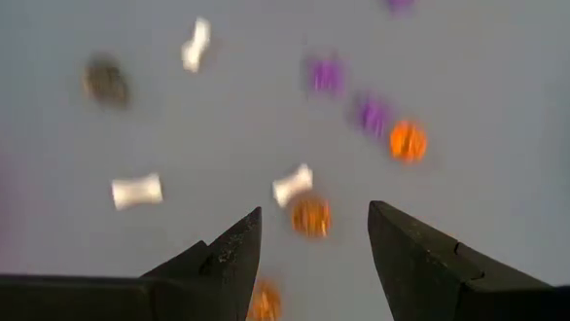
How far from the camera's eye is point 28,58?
0.170m

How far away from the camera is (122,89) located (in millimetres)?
175

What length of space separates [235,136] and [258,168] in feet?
0.077

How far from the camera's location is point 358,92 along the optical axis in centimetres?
21.0

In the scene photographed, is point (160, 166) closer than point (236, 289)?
No

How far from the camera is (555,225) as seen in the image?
0.230 m

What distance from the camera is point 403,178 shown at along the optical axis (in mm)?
208

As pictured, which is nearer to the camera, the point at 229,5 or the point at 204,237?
the point at 204,237

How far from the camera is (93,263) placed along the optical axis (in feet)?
0.536

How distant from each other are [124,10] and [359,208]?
0.613ft

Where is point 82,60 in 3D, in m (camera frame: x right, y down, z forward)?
(-0.116, -0.057, 0.176)

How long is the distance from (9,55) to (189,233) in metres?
0.139

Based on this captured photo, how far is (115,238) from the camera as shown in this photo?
16.7 centimetres

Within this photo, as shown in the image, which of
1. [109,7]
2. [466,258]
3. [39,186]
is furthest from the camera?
[109,7]

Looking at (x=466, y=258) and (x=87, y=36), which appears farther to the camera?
(x=87, y=36)

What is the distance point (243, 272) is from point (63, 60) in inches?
6.82

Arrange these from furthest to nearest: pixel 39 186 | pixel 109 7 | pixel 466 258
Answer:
pixel 109 7, pixel 39 186, pixel 466 258

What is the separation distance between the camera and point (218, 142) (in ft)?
0.610

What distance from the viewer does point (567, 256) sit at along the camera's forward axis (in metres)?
0.228

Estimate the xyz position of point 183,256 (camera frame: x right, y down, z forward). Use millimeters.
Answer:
(-21, 20, 66)

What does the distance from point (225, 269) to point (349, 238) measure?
14.6 centimetres

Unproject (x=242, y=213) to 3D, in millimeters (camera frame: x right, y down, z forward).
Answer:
(-25, 31, 183)

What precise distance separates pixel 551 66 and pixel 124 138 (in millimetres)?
316
